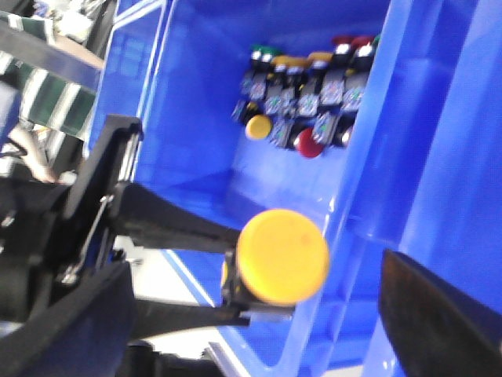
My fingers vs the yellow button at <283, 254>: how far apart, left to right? right 1 cm
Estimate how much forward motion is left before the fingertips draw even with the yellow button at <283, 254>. 3 cm
